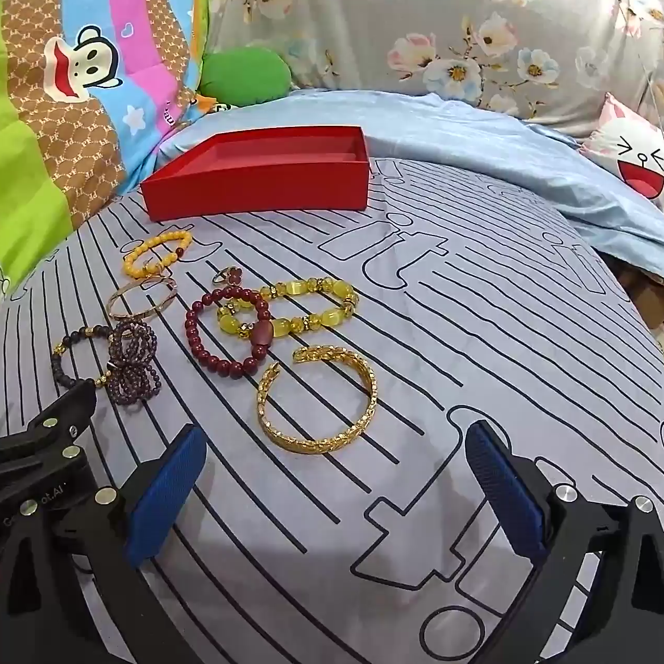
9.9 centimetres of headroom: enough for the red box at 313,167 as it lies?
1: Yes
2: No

1

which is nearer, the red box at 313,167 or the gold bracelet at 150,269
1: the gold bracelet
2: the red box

1

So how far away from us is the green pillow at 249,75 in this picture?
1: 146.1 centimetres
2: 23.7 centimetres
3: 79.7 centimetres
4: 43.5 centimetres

3

